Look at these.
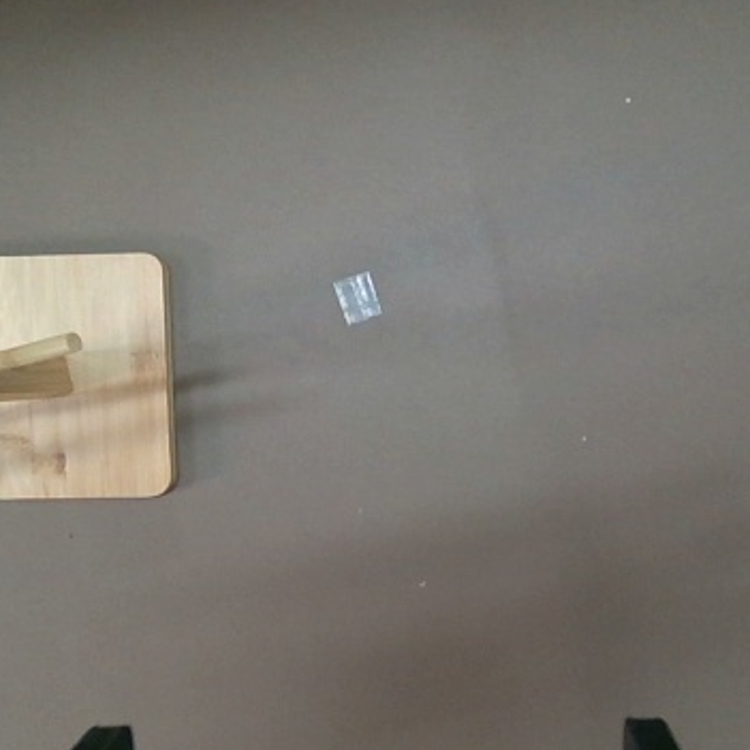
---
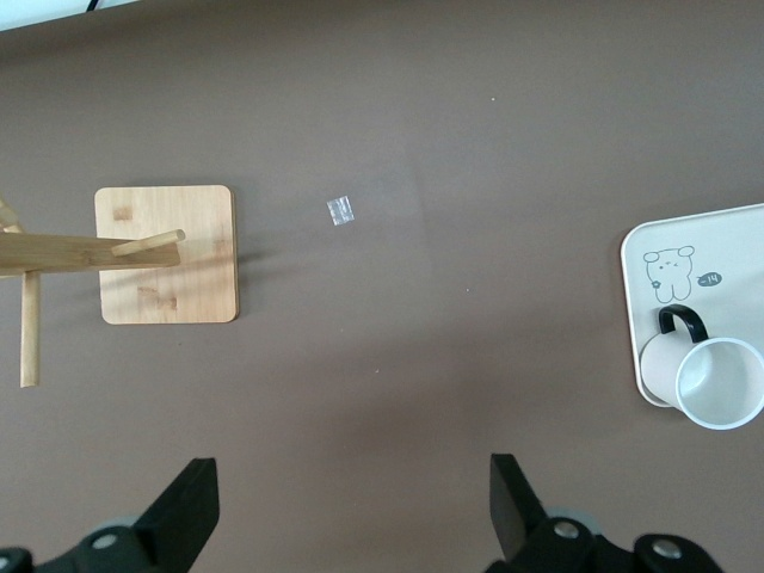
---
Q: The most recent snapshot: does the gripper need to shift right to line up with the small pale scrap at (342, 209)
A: No.
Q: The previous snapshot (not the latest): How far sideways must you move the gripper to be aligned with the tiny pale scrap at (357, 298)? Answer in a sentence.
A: To line the gripper up with the tiny pale scrap at (357, 298), it needs to move 41 millimeters left.
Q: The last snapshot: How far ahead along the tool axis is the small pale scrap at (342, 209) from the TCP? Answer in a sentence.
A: Depth-wise, along the approach, the small pale scrap at (342, 209) lies in front of the fingers by 382 millimeters.
